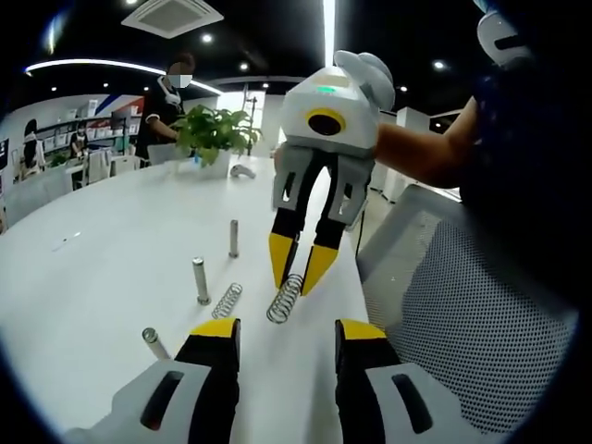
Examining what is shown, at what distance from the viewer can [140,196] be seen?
481 mm

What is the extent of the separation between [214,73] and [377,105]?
5225 millimetres

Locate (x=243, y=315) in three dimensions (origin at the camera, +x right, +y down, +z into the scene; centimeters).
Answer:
(-5.1, 9.2, 18.9)

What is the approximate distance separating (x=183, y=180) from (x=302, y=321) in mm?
741

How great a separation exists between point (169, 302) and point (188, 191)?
18.98 inches

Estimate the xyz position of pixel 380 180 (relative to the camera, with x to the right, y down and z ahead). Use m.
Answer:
(2.096, -1.151, 4.207)

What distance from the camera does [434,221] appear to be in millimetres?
218

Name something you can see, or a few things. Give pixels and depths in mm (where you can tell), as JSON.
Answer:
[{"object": "potted plant", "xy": [214, 135], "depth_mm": 668}, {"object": "held spring", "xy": [285, 299], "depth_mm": 147}, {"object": "pins", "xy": [155, 343], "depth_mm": 90}, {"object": "grey mesh chair", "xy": [462, 305]}]

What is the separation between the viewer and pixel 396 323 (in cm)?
19.3

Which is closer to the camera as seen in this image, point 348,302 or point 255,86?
point 348,302

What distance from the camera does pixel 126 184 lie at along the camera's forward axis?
0.595 metres

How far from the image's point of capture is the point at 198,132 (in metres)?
0.640

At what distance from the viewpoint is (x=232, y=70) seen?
10.811 ft

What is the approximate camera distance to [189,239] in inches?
12.24

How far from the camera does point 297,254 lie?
31.9 cm

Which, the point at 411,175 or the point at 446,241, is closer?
the point at 446,241

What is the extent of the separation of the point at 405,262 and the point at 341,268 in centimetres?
10.2

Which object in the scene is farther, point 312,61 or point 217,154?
point 312,61
